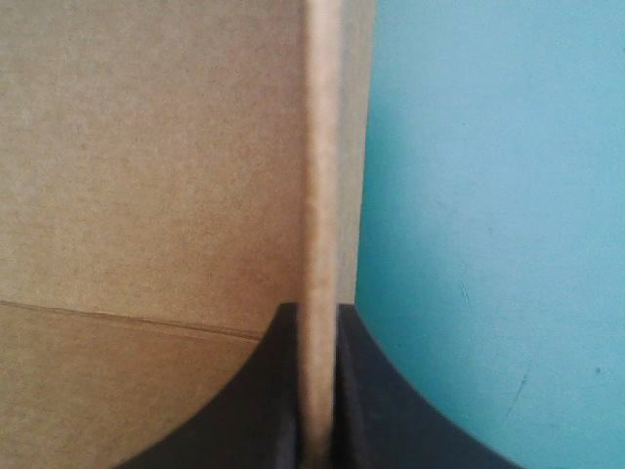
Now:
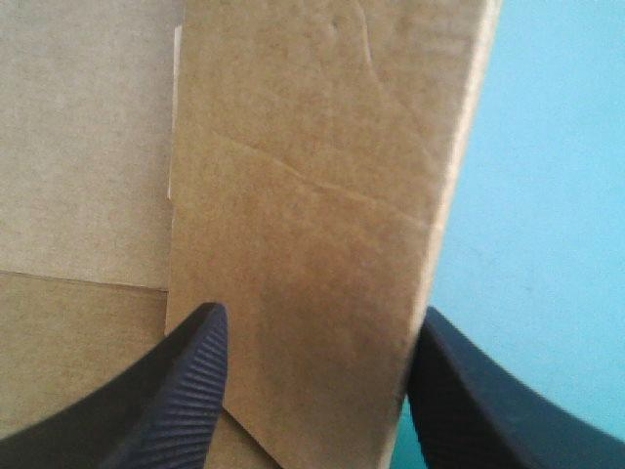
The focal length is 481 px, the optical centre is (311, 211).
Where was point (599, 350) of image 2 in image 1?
[561, 276]
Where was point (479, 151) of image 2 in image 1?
[432, 125]
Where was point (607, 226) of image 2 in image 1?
[551, 170]
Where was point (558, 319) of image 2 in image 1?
[519, 253]
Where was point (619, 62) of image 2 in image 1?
[539, 39]
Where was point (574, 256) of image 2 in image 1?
[525, 198]
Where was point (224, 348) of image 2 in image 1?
on the gripper
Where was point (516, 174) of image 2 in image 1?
[465, 138]
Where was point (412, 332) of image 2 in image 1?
moved
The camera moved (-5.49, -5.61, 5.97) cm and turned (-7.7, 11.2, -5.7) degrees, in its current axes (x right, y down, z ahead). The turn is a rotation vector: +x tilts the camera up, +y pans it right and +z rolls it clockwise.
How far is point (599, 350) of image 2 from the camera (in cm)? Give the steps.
Same point in image 1: (561, 276)
Lens distortion: small
With the camera's turn undone = (561, 276) rotated by (7.7, -11.2, 5.7) degrees = (446, 226)
Shift in x = 446 - 599 = -153 px
Pixels from centre = 446 - 311 = 135 px
Depth = (focal length * move right - pixels from centre * move ahead) / shift = (481 * (-5.49) - 135 * 5.97) / (-153) = (-2640.69 - 805.95) / (-153) = -3446.64 / (-153) = 22.5 cm
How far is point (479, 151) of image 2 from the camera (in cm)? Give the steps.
Same point in image 1: (432, 125)
Lens distortion: small
With the camera's turn undone = (432, 125) rotated by (7.7, -11.2, 5.7) degrees = (349, 68)
Shift in x = 349 - 479 = -130 px
Pixels from centre = 349 - 311 = 38 px
Depth = (focal length * move right - pixels from centre * move ahead) / shift = (481 * (-5.49) - 38 * 5.97) / (-130) = (-2640.69 - 226.86) / (-130) = -2867.55 / (-130) = 22.1 cm
